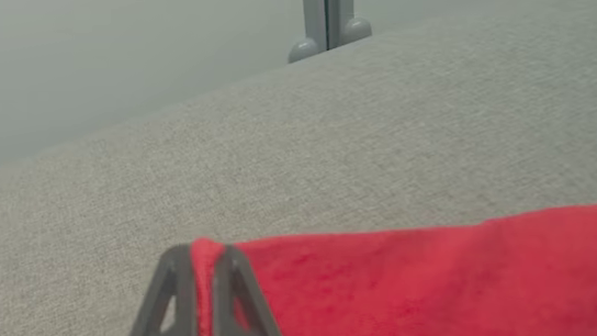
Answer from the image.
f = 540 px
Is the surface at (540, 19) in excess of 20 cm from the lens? yes
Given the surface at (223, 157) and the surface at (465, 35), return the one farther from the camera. surface at (465, 35)
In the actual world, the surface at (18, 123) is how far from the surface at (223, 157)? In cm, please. 38.7
